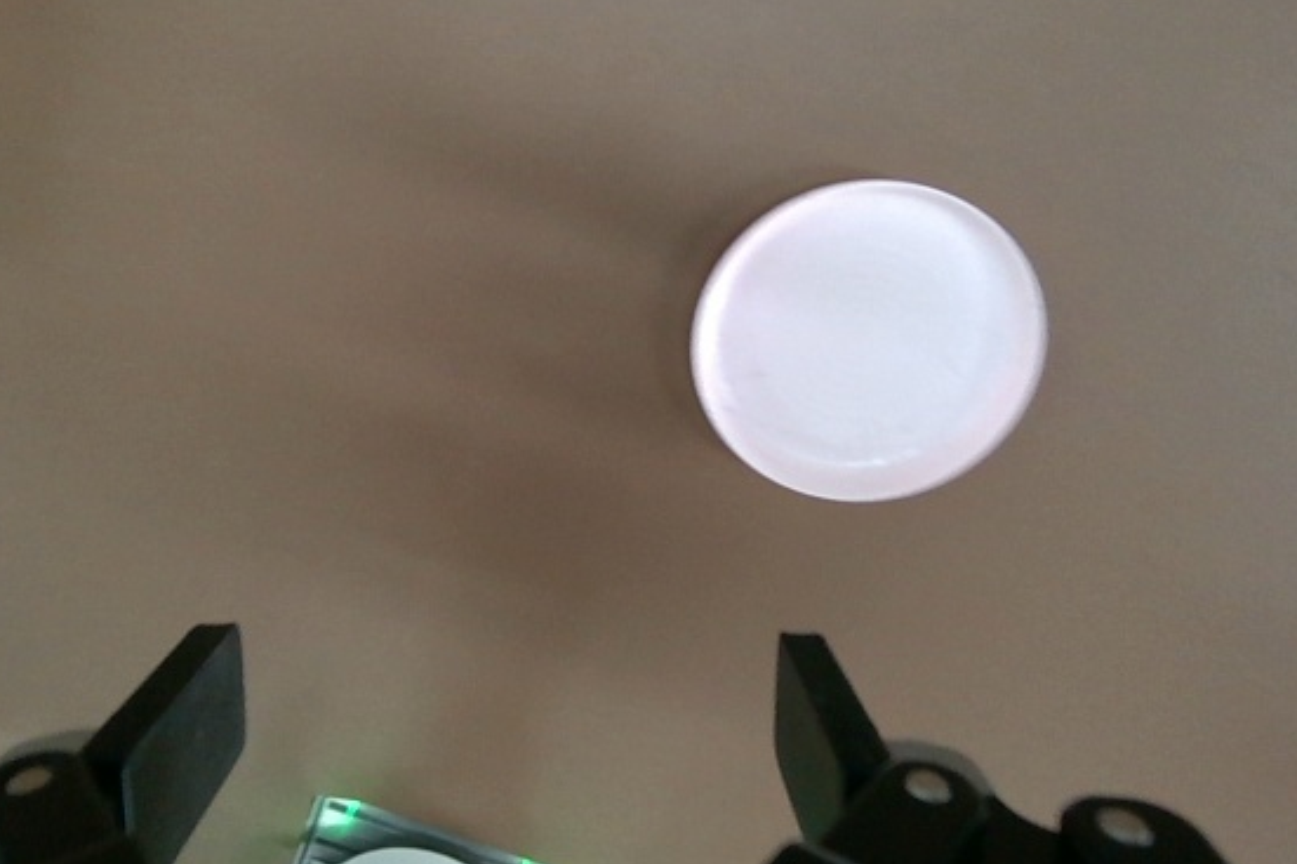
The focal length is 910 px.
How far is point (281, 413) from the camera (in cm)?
55.3
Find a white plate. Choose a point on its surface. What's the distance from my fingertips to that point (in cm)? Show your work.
Where the fingertips would meet: at (517, 653), depth ≈ 16.4 cm
White plate: at (872, 323), depth ≈ 50.3 cm
Ahead = object depth - fingertip depth = 50.3 - 16.4 = 33.9 cm
Right of the fingertips ≈ 17.4 cm
Down from the fingertips ≈ -5.9 cm
Total distance = √(ahead² + right² + down²) = √(33.9² + 17.4² + (-5.9)²) = 38.6 cm
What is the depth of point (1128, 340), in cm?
49.8
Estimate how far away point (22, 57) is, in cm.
49.7
